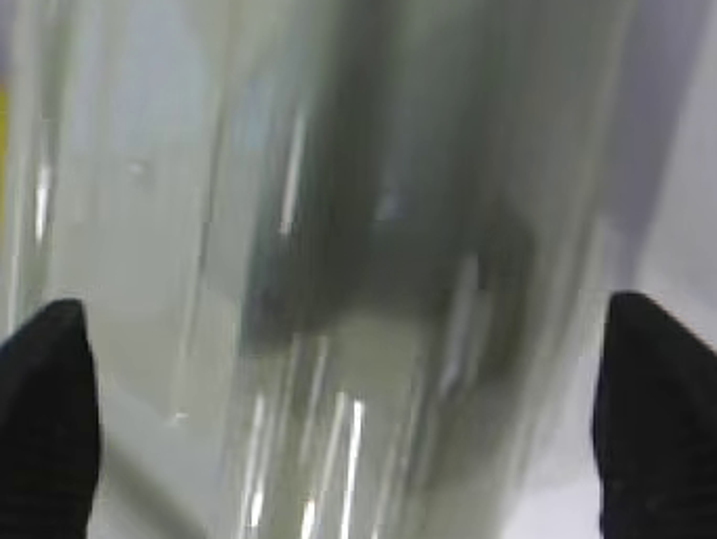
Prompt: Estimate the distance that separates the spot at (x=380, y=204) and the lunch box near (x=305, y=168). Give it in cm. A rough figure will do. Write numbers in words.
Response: One centimetre

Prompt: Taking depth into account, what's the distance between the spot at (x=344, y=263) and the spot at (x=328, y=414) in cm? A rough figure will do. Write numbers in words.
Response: Two centimetres

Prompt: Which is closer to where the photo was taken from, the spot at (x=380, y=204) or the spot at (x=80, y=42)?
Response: The spot at (x=380, y=204)

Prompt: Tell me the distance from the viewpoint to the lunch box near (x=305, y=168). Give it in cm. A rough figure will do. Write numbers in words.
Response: Twelve centimetres

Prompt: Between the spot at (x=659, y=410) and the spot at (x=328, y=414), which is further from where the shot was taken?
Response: The spot at (x=328, y=414)

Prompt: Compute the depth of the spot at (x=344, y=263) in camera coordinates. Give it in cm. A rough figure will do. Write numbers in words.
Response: Twelve centimetres

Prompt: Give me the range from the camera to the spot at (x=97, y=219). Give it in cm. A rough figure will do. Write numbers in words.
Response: Sixteen centimetres

